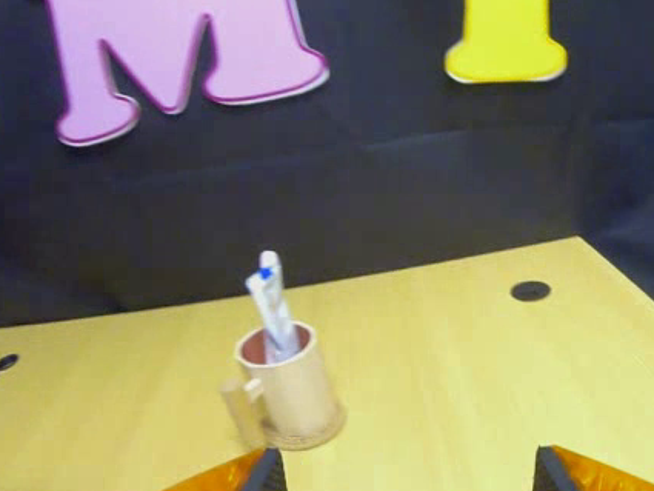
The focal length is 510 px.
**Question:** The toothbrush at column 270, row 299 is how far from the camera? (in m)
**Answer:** 0.397

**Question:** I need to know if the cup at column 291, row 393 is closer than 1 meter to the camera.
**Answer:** Yes.

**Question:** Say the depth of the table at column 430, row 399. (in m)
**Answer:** 0.468

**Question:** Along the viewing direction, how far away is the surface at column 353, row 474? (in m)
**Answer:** 0.392

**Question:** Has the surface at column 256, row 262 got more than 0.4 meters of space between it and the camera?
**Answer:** Yes.

